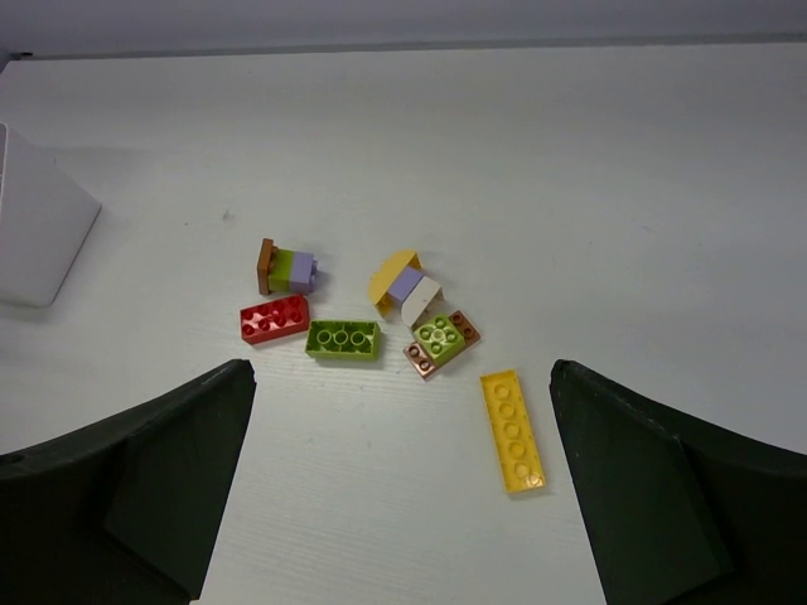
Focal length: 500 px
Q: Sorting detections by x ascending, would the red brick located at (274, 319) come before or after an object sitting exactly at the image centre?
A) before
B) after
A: A
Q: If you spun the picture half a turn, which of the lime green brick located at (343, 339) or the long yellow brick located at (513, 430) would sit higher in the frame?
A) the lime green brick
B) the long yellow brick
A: B
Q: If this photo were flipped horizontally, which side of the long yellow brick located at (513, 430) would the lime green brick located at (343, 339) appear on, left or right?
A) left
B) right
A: B
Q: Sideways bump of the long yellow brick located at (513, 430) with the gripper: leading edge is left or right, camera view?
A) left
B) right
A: B
